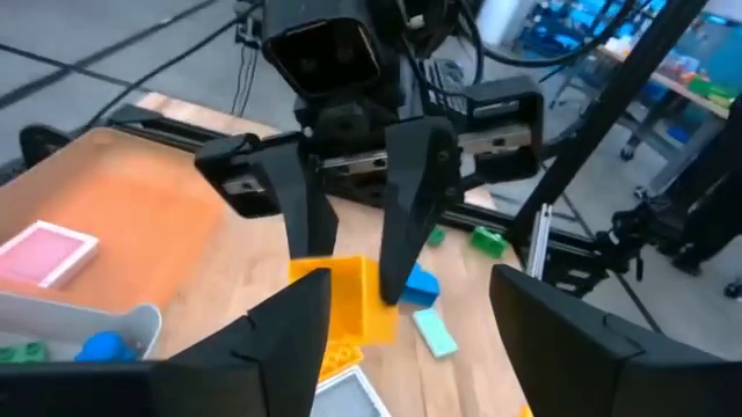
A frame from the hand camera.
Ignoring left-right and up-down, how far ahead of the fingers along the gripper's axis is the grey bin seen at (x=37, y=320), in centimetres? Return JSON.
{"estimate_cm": 17.2}
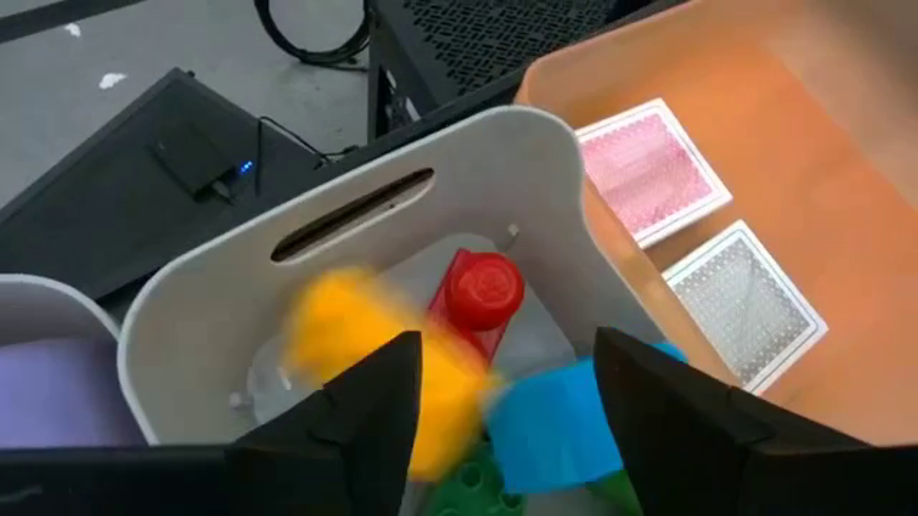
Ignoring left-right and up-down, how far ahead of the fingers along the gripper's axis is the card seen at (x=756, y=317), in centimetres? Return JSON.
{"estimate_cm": 9.2}
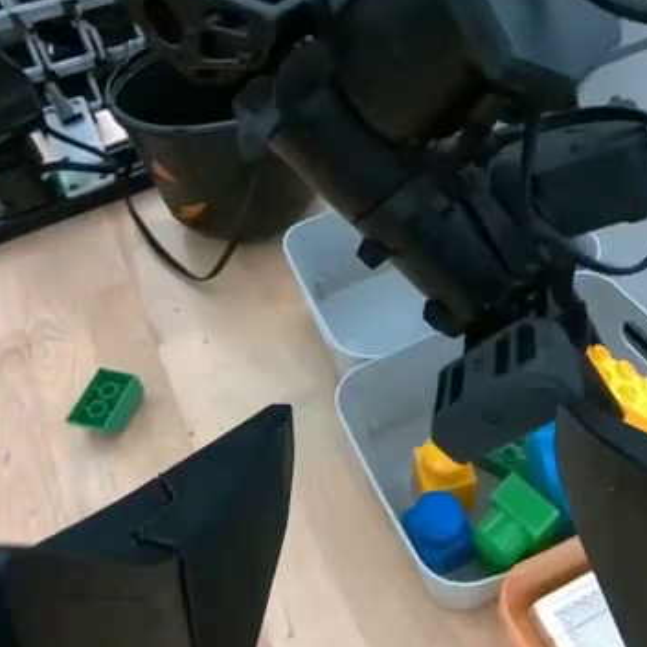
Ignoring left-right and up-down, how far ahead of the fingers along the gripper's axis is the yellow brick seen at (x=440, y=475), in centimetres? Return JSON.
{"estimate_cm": 18.8}
